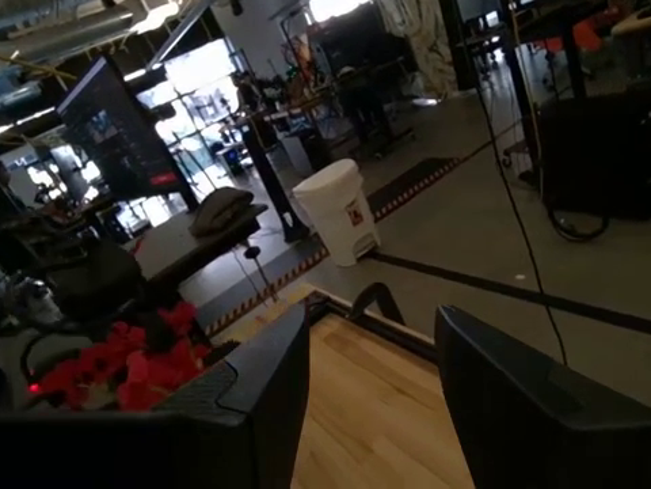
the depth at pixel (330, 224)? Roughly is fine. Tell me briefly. Depth: 2.9 m.
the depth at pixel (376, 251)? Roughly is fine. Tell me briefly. Depth: 3.0 m.
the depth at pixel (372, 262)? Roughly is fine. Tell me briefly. Depth: 2.9 m.
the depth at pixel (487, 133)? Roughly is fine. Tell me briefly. Depth: 4.1 m.
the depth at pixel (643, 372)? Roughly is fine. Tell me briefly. Depth: 1.4 m.
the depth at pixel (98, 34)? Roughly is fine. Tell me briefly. Depth: 4.8 m.
